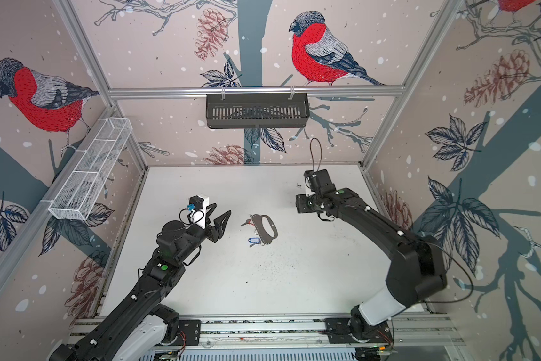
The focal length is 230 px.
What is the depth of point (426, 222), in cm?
84.7
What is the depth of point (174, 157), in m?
1.262
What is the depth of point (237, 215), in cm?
103.5
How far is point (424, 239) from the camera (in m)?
0.466
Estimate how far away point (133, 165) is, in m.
1.230
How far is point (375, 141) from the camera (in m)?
1.155
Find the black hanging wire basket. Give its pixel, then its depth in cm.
(241, 110), 110.7 cm
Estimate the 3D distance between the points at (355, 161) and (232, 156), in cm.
68.0
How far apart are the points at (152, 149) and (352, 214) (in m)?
1.022
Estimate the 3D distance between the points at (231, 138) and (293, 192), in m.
0.411
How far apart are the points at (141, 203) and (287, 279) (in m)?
0.742
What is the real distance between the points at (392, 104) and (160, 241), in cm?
107.6
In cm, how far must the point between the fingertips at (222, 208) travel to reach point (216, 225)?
8.4
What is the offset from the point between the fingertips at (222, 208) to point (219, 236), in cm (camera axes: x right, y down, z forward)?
-0.4, 7.8, -5.5
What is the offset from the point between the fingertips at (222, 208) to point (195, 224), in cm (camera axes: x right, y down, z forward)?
-7.2, 3.9, -7.4
